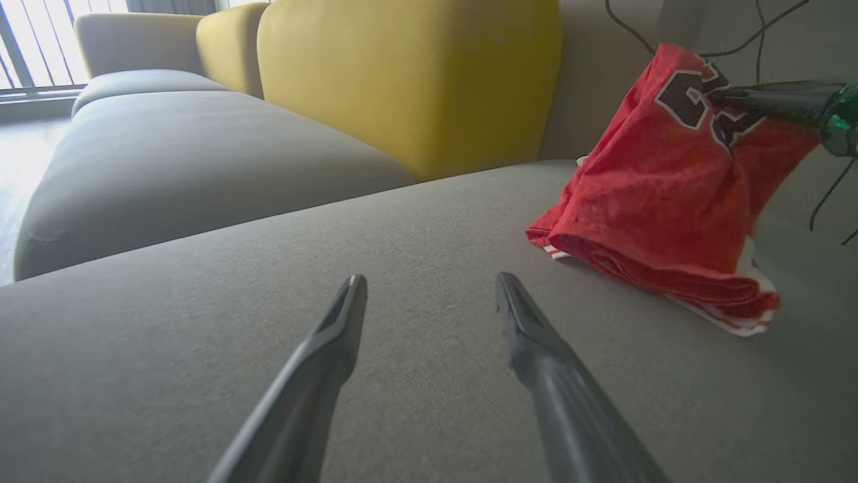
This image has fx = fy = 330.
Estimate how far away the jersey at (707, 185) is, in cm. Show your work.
True size ~ 15.6 cm
Edge pixels: (641, 287), (752, 119)
Size in pixels = sqrt((752 - 641)**2 + (287 - 119)**2) = 201 px
Depth = focal length * true size / size in pixels = 330 * 15.6 / 201 = 25.6 cm
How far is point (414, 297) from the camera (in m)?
0.23
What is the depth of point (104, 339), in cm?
18.2
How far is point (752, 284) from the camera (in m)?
0.20
